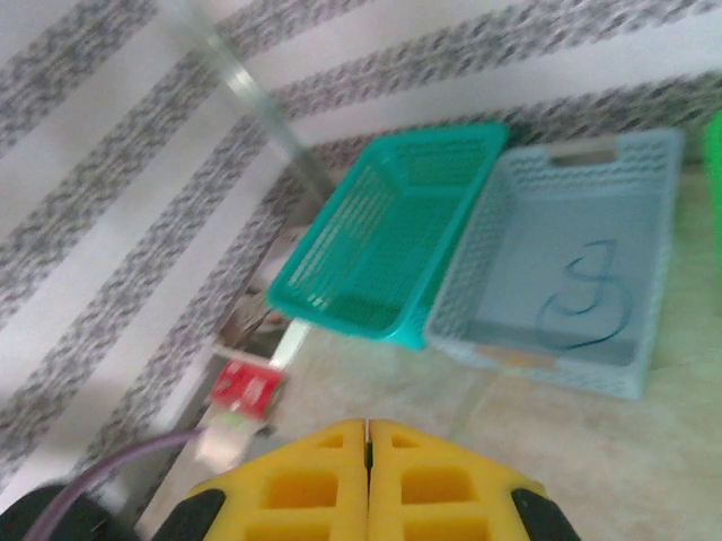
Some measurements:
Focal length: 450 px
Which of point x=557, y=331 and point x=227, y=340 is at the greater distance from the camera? That would be point x=227, y=340.
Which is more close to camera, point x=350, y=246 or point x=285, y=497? Point x=285, y=497 is closer.
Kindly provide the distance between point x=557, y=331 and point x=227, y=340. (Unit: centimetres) Roughly 52.1 cm.
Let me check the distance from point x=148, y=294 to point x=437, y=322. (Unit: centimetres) Roughly 48.8 cm in a straight line.
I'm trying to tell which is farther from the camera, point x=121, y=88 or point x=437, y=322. Point x=121, y=88 is further.
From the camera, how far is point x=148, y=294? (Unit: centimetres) Depth: 72.2 cm.
